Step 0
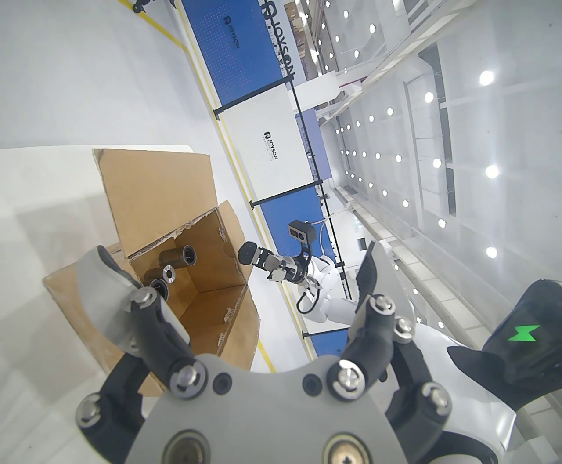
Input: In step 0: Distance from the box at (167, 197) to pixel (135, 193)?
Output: 0.07 metres.
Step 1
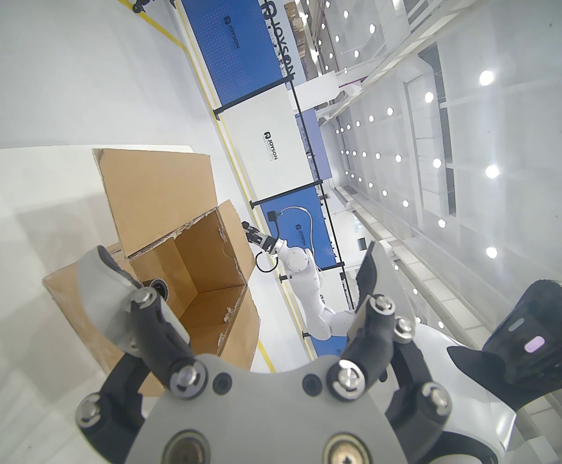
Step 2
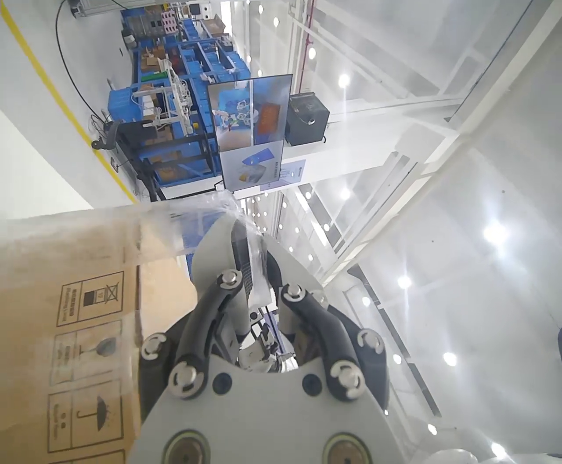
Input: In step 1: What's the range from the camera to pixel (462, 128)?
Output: 4.01 metres.
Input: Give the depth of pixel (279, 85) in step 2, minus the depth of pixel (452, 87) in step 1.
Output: -2.07 metres.
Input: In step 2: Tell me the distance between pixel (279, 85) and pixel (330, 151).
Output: 1.96 metres.
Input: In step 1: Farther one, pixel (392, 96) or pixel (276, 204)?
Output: Pixel (392, 96).
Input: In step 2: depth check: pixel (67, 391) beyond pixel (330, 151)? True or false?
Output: False.
